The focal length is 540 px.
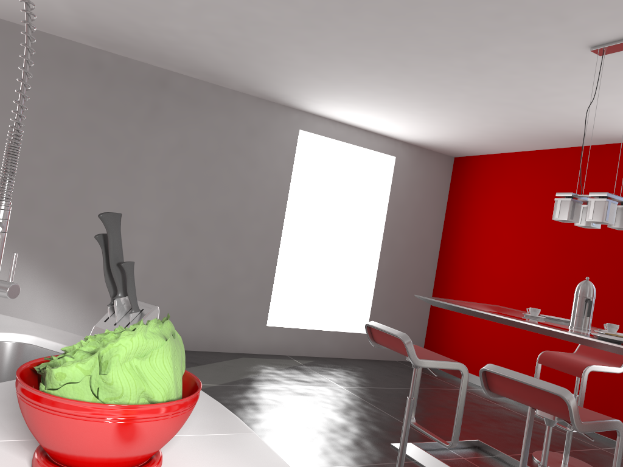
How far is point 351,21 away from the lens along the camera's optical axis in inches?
130

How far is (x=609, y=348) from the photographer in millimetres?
2443

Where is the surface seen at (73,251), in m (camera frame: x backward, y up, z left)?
(-4.71, -0.16, 2.08)

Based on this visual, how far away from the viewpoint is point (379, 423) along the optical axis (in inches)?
156

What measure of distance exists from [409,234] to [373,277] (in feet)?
2.28

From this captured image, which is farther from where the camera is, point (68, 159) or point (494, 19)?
point (68, 159)

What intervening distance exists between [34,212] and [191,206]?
1.35 meters

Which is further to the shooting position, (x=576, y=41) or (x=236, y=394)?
(x=236, y=394)

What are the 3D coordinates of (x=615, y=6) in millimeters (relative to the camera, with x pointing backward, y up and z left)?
(-2632, 1106, -1483)

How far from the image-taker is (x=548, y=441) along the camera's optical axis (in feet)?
7.09

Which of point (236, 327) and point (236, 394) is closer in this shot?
point (236, 394)

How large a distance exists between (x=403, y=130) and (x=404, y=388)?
2.69 meters

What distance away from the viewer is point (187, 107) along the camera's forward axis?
5.12 meters

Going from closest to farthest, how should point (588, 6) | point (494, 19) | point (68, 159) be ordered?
point (588, 6) → point (494, 19) → point (68, 159)

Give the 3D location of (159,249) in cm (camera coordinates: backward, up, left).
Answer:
(-507, -15, 143)

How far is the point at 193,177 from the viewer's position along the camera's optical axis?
5.19 metres

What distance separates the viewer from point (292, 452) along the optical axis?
10.3 ft

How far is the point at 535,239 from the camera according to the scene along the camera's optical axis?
5.56m

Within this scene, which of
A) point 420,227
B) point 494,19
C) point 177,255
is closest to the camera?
point 494,19

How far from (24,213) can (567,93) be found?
438cm

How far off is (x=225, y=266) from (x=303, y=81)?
1.97 m

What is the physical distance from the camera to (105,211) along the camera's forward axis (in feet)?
15.8

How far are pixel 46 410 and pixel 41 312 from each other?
452cm
